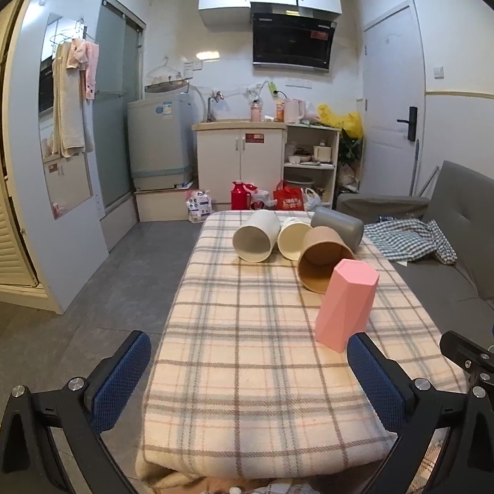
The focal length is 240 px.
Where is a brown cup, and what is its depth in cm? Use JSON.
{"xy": [325, 258], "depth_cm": 40.4}
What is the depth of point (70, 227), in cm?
102.6
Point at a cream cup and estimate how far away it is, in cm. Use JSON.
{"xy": [292, 238], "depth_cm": 41.9}
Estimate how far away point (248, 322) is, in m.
0.303
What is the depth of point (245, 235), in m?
0.416
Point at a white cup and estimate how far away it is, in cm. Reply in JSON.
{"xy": [256, 240], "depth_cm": 42.9}
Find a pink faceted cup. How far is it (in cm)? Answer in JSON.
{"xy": [346, 306], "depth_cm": 23.2}
